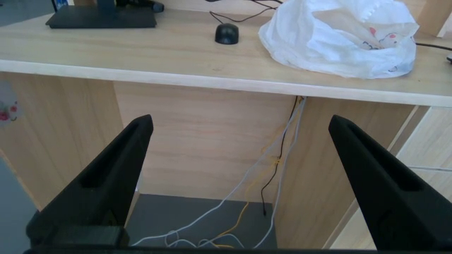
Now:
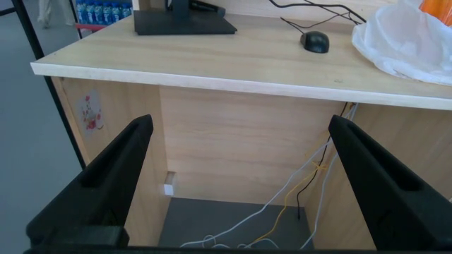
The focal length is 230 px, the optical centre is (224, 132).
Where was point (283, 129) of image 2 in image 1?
[238, 124]
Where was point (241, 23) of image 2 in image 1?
[166, 18]
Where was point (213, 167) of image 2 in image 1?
[175, 163]
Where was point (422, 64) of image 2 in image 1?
[297, 53]
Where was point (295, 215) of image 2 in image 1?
[261, 211]
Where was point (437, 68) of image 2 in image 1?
[305, 56]
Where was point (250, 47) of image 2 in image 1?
[147, 40]
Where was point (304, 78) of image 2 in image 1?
[168, 67]
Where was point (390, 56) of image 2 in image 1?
[280, 47]
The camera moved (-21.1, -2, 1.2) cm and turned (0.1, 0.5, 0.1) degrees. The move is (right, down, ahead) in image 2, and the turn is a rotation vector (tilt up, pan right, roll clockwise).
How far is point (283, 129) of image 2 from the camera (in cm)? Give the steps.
In image 1: (238, 124)
Lens distortion: small
With the camera's turn undone = (238, 124) rotated by (-0.1, -0.5, -0.1) degrees = (236, 124)
Shift in x = 236 − 283 = -47 px
Pixels from centre = 236 − 224 = 12 px
Depth = (focal length × move right − pixels from centre × move ahead) / shift = (230 × (-21.1) − 12 × 1.2) / (-47) = (-4853 − 14.4) / (-47) = -4867.4 / (-47) = 103.6 cm
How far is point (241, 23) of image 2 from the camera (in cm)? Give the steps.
In image 1: (166, 18)
Lens distortion: small
With the camera's turn undone = (166, 18) rotated by (-0.1, -0.5, -0.1) degrees = (164, 18)
Shift in x = 164 − 241 = -77 px
Pixels from centre = 164 − 224 = -60 px
Depth = (focal length × move right − pixels from centre × move ahead) / shift = (230 × (-21.1) − (-60) × 1.2) / (-77) = (-4853 − (-72)) / (-77) = -4781 / (-77) = 62.1 cm
